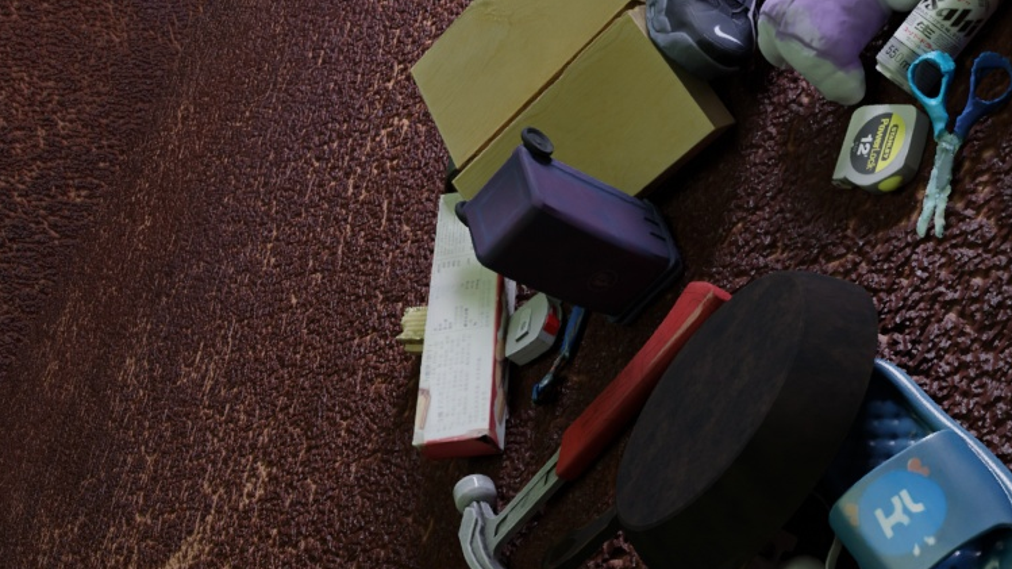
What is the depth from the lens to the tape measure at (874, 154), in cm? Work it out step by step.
Opposite edges: (840, 149), (924, 149)
Real size across the line of sight ≈ 5.9 cm
Size in the image = 924 - 840 = 84 px
Focal length ≈ 1240 px
Depth = focal length * real size / size in the image = 1240 * 5.9 / 84 = 87.1 cm
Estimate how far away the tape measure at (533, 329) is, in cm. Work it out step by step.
Opposite edges: (534, 294), (533, 360)
Real size across the line of sight ≈ 5.9 cm
Size in the image = sqrt((534 - 533)^2 + (360 - 294)^2) = 66 px
Depth = focal length * real size / size in the image = 1240 * 5.9 / 66 = 110.8 cm
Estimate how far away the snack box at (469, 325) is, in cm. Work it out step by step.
Opposite edges: (458, 194), (434, 457)
Real size across the line of sight ≈ 24.7 cm
Size in the image = sqrt((458 - 434)^2 + (457 - 194)^2) = 264 px
Depth = focal length * real size / size in the image = 1240 * 24.7 / 264 = 116.0 cm
